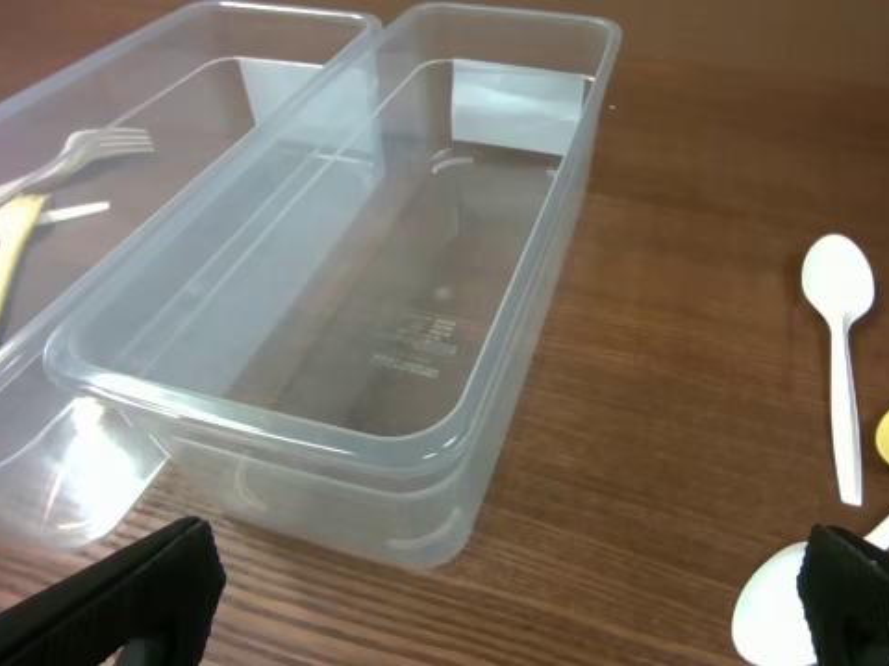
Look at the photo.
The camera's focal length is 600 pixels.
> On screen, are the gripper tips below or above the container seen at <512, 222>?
Below.
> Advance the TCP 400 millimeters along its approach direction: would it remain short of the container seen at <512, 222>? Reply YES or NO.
NO.
